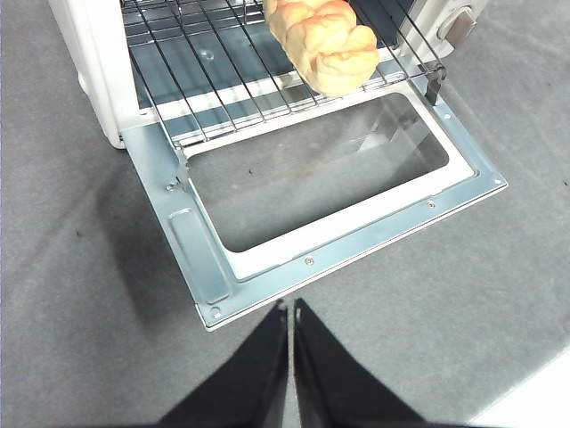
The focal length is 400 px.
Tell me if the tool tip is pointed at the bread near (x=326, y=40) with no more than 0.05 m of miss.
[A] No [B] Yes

[A]

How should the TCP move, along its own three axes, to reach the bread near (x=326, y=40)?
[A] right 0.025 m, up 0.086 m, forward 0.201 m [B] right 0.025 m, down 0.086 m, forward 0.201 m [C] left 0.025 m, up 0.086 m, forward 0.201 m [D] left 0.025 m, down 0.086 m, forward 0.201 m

[A]

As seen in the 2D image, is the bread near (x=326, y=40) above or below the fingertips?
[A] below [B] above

[B]

